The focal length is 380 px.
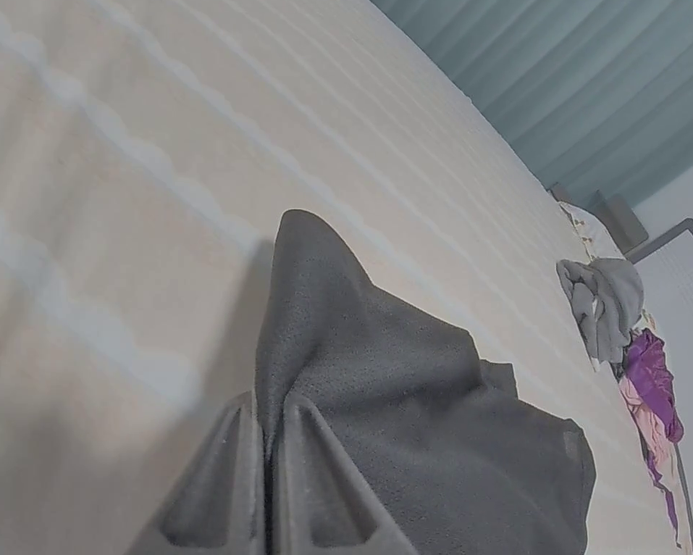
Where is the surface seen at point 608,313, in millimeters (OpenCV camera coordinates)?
(432, 71, 577)

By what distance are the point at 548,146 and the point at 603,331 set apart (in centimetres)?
128.9

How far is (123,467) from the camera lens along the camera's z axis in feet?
0.30

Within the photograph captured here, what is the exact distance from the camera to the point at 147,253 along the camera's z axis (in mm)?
128

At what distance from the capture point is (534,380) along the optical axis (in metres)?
0.35

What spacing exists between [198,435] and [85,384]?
0.04 meters

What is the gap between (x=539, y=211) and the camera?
0.89 meters

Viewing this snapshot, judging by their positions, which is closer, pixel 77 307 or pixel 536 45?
pixel 77 307

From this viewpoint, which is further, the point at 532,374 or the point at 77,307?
the point at 532,374

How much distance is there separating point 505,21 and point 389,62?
104.7 centimetres

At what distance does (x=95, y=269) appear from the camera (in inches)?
4.32

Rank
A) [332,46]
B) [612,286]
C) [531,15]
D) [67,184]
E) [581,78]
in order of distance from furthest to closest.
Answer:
[581,78]
[531,15]
[612,286]
[332,46]
[67,184]

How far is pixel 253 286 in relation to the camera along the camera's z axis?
160 millimetres

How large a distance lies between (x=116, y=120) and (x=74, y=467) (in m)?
0.14

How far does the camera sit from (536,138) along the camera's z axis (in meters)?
1.54

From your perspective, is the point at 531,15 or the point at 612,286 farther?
the point at 531,15

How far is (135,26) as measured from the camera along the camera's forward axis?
173 mm

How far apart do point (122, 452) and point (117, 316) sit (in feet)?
0.14

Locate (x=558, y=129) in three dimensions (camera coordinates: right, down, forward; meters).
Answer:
(0.954, -0.601, 1.489)

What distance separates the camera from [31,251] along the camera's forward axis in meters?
0.09

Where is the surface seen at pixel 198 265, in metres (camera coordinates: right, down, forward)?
(-0.059, -0.004, 0.143)

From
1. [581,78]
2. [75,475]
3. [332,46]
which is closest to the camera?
[75,475]

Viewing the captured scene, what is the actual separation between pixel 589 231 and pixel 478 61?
783 millimetres
